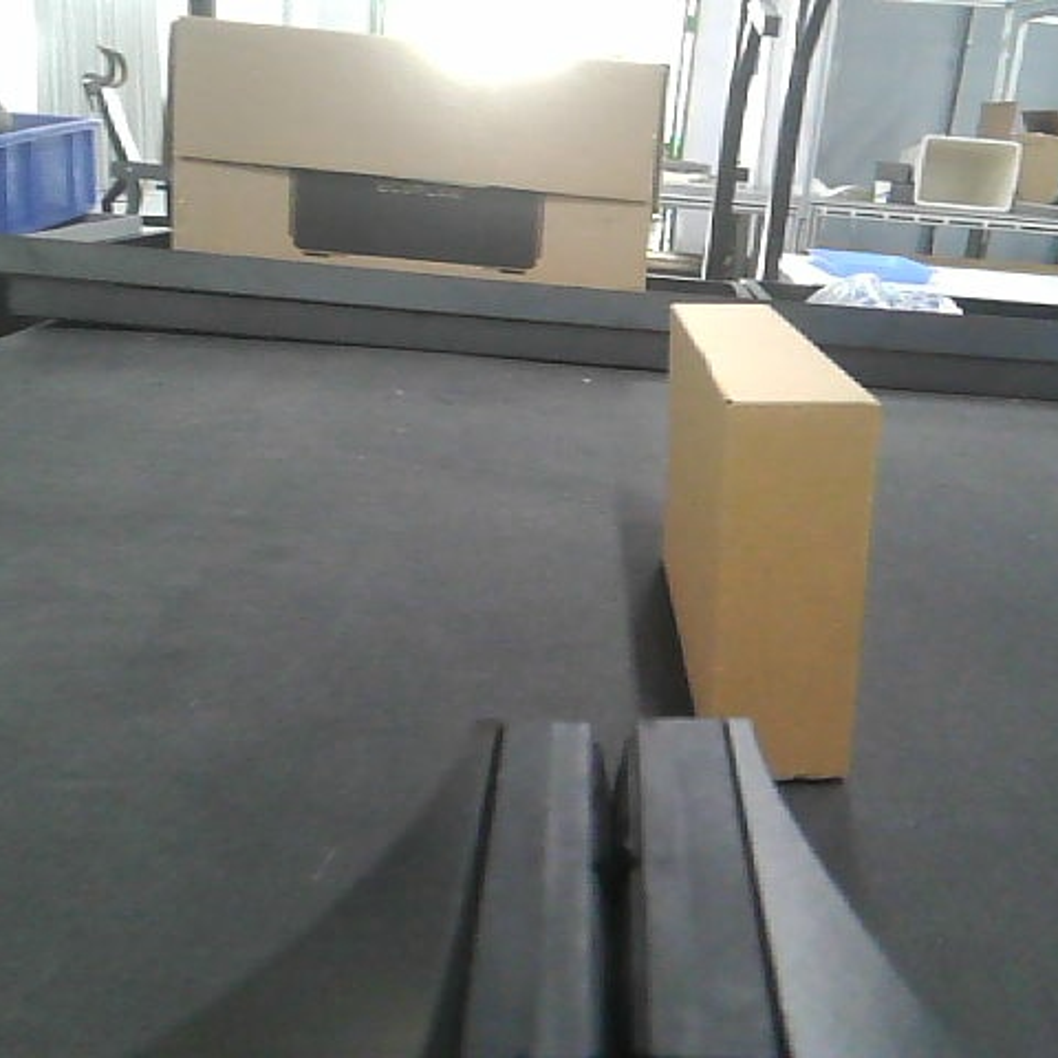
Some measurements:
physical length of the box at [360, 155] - 45 centimeters
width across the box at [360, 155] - 20 centimeters
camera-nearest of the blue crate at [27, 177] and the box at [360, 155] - The box
